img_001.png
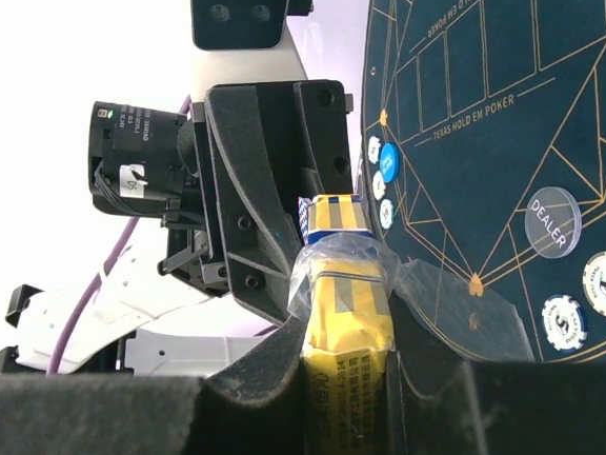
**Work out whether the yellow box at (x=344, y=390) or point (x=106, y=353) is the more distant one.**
Farther: point (x=106, y=353)

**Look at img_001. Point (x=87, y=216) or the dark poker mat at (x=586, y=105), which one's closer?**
the dark poker mat at (x=586, y=105)

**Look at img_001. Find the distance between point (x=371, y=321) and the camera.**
Somewhere near 94 mm.

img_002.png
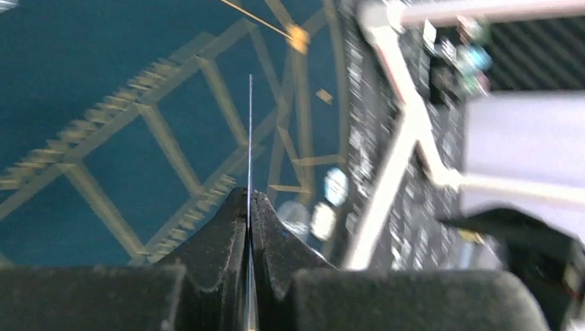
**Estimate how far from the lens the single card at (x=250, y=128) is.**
About 347 mm.

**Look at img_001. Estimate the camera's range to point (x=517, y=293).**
About 345 mm from the camera.

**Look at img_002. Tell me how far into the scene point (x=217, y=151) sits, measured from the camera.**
About 319 mm.

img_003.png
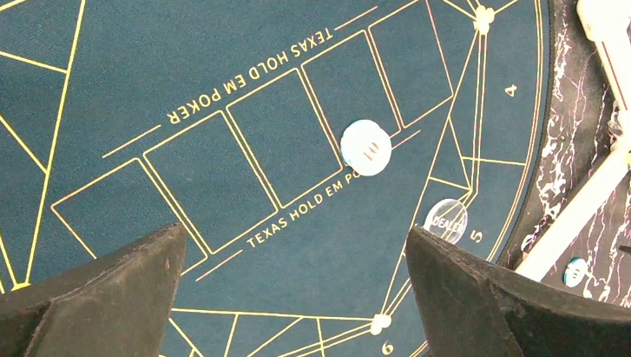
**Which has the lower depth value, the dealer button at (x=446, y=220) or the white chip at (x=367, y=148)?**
The white chip, by the look of it.

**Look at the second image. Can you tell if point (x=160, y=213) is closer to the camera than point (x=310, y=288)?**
no

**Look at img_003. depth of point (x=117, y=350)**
Looks like 93 mm.

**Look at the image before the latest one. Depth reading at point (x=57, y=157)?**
Depth: 217 mm.

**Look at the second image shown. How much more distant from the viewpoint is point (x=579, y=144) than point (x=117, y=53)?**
Point (x=579, y=144) is 595 mm farther back.

